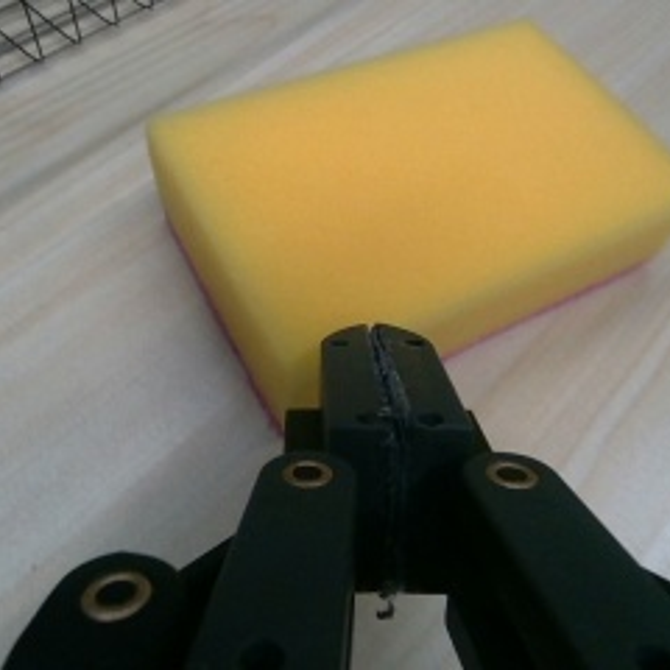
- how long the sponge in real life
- 4.5 in
